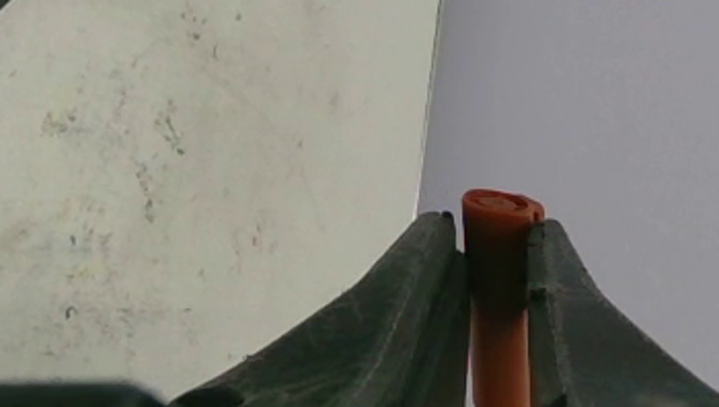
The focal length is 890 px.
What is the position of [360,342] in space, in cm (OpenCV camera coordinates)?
(0.1, 1.4, 9.2)

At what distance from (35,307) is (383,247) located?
0.371 m

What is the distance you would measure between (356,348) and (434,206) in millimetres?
787

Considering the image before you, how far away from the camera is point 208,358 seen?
1.707 feet

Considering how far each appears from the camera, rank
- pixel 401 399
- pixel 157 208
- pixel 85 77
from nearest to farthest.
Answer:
pixel 401 399 < pixel 85 77 < pixel 157 208

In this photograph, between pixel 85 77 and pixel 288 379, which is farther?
pixel 85 77

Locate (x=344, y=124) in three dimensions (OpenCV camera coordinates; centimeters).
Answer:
(-0.9, -5.7, 65.1)

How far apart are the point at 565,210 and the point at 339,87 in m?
0.291

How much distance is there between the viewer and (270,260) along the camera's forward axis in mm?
570

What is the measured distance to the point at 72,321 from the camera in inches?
16.48

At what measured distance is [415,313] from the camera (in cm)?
10.0

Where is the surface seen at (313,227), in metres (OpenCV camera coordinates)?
(-0.028, 0.015, 0.620)

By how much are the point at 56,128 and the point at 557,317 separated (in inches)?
13.29

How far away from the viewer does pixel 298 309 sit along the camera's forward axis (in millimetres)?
610

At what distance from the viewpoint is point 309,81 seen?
1.958ft

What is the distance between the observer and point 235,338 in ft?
1.779

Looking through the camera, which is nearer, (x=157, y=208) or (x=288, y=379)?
(x=288, y=379)

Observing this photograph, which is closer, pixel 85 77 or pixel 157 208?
pixel 85 77

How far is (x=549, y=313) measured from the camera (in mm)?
97

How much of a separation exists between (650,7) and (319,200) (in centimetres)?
40.7

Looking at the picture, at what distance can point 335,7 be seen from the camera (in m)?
0.620

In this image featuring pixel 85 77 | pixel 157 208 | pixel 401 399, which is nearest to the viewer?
pixel 401 399

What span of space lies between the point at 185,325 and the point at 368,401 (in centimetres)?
43.2
